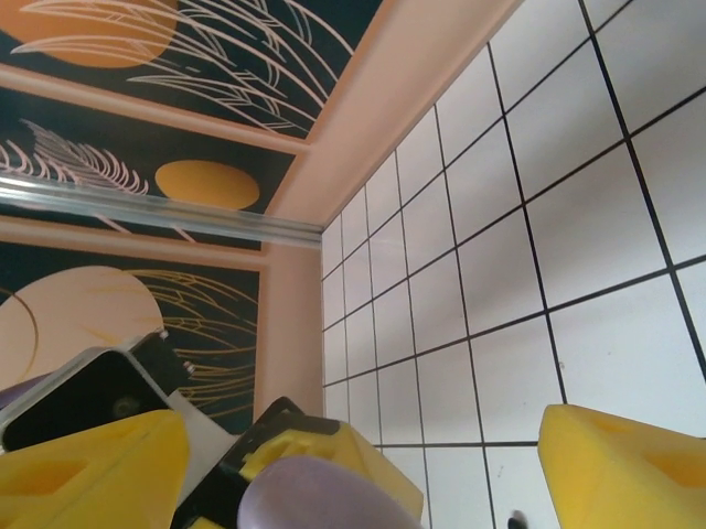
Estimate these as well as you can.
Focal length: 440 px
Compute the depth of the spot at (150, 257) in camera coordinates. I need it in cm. 79.9
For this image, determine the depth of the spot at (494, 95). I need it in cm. 44.3
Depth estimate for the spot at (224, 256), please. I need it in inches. 33.8
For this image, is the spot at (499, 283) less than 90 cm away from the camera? yep
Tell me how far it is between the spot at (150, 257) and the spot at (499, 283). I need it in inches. 25.3
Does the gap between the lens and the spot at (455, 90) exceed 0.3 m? yep
